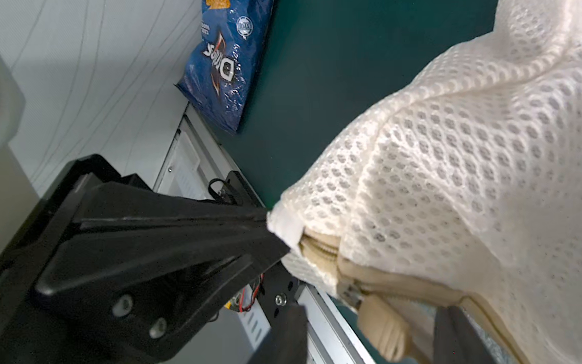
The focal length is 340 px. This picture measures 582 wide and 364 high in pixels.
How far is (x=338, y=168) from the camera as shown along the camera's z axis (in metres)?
0.11

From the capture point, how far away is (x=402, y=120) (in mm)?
99

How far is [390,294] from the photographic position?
10.9 cm

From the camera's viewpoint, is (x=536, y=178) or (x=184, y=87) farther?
(x=184, y=87)

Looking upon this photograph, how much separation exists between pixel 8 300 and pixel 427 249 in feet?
0.43

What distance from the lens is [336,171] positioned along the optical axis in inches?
4.55

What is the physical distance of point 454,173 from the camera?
9.4cm

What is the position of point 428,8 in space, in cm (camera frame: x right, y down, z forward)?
(13.3, -15.6, 29.5)

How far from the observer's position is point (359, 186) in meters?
0.11

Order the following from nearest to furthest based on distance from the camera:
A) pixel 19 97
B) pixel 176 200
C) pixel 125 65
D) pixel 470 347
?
pixel 470 347, pixel 19 97, pixel 176 200, pixel 125 65

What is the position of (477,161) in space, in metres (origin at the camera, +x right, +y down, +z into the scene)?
(0.054, -0.005, 0.092)

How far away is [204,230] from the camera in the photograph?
147 mm

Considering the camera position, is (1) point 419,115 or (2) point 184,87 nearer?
(1) point 419,115

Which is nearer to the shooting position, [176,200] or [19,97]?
[19,97]

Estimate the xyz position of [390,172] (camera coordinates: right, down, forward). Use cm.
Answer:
(3.1, -0.3, 10.3)

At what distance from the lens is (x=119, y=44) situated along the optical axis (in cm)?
56.2

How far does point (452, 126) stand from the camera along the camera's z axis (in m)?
0.09

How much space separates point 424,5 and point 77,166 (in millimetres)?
295

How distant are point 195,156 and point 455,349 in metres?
0.58

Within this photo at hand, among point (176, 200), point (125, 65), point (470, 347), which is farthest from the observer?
point (125, 65)

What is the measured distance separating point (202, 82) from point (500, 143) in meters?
0.55

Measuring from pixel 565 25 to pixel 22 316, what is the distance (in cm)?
18.7
